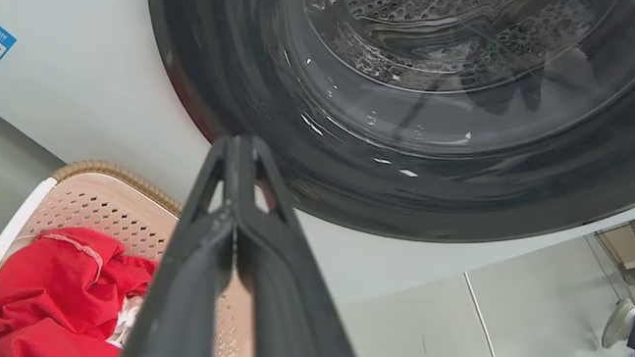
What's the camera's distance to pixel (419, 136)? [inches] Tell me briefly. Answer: From the viewpoint of this photo, pixel (419, 136) is 19.4 in away.
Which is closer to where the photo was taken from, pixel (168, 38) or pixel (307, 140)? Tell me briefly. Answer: In the depth comparison of pixel (168, 38) and pixel (307, 140), the closer one is pixel (168, 38).
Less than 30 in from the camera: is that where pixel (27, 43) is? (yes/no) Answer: Yes
